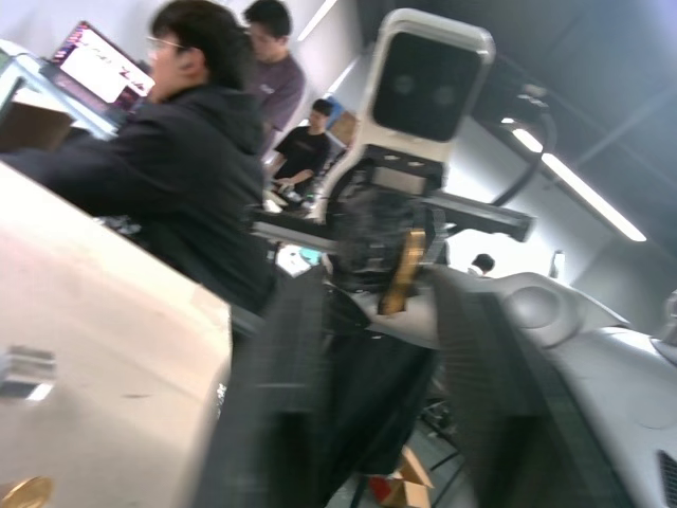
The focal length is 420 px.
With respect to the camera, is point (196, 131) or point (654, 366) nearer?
point (654, 366)

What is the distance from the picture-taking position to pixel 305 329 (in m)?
0.077

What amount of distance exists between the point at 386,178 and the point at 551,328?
17.9cm

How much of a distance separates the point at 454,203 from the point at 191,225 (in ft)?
2.677

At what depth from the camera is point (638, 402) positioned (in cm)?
21.4

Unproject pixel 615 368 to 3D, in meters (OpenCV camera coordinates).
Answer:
(0.155, 0.068, 0.235)

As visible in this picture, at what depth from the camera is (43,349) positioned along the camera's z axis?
312 millimetres

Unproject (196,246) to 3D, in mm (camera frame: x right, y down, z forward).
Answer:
(-319, -7, 922)

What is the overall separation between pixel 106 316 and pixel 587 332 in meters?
0.413

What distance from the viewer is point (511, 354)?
0.071 m

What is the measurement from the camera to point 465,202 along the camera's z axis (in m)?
0.192

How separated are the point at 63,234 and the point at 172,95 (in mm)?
614

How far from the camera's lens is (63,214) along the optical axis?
52.8cm

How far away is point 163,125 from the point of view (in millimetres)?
859

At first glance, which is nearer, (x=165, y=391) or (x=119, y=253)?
(x=165, y=391)

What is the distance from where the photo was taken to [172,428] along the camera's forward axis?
0.337 m

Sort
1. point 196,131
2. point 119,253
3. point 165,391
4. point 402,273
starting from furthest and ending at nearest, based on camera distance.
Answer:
point 196,131
point 119,253
point 165,391
point 402,273

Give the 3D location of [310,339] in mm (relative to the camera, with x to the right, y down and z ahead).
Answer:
(-5, 16, 75)

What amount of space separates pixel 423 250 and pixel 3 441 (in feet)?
0.871

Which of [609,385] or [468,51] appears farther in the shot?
[609,385]

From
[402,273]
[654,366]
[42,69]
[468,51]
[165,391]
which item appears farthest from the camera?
[42,69]

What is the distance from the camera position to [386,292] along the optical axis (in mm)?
134

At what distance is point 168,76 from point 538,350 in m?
1.096
